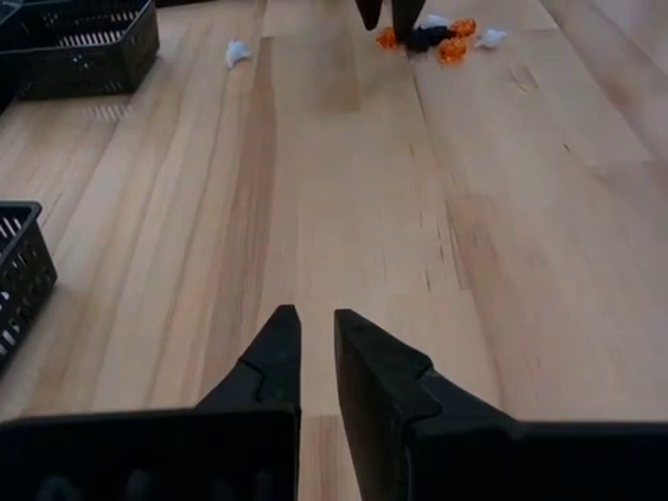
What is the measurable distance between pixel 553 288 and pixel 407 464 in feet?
0.688

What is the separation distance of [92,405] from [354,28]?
0.409 meters

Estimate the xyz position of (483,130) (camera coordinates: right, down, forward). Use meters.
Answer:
(0.107, -0.086, 0.333)

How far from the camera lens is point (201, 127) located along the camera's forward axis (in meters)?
0.365

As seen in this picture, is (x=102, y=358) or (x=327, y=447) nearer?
(x=327, y=447)

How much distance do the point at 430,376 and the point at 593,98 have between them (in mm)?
352

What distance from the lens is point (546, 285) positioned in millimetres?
244

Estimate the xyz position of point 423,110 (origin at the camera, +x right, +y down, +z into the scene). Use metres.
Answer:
(0.068, -0.108, 0.354)

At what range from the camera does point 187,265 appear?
0.269 meters

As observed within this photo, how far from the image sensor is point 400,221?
28.1 cm

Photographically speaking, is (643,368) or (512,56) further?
(512,56)

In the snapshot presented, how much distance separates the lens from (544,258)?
0.840 ft

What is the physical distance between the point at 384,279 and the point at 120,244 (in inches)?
6.75

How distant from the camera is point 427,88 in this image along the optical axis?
0.374 meters

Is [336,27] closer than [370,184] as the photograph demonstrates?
No

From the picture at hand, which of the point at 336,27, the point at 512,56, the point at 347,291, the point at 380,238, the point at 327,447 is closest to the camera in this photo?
the point at 327,447

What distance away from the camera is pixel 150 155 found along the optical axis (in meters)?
0.345

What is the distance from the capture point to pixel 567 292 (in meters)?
0.240

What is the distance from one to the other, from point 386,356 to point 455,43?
1.271 ft

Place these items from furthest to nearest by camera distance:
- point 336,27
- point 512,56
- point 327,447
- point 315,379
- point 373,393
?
1. point 336,27
2. point 512,56
3. point 315,379
4. point 327,447
5. point 373,393

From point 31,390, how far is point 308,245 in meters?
0.169

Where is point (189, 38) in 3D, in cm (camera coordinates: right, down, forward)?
(-15.5, -22.9, 47.4)

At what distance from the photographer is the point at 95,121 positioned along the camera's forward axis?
383mm
